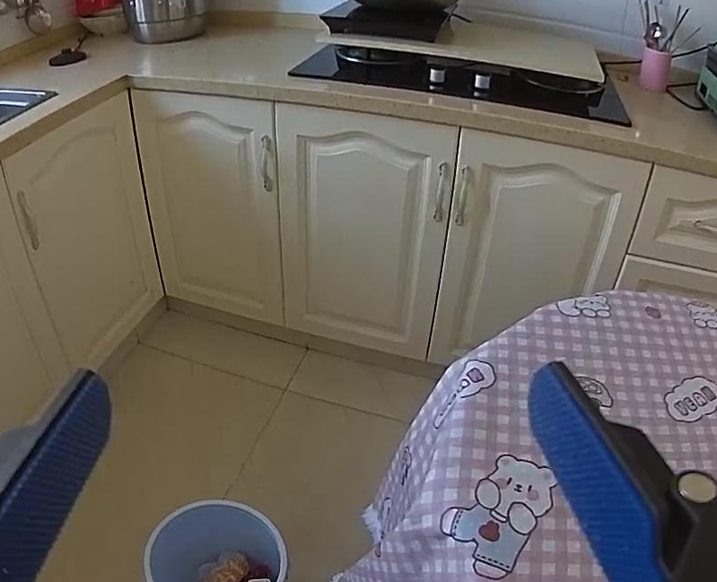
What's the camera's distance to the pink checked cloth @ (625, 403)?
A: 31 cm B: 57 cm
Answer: B
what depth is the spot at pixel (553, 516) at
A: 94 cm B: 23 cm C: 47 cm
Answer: C
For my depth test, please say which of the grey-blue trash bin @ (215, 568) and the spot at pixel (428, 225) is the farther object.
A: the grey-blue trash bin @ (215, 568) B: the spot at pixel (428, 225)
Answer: B
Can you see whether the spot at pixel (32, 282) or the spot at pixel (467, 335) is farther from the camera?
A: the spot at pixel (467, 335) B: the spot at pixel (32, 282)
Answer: A
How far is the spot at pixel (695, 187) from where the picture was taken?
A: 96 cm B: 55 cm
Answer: A
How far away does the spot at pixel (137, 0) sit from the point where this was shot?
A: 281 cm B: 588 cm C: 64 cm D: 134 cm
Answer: D
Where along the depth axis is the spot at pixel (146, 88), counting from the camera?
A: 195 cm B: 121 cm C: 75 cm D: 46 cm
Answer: B
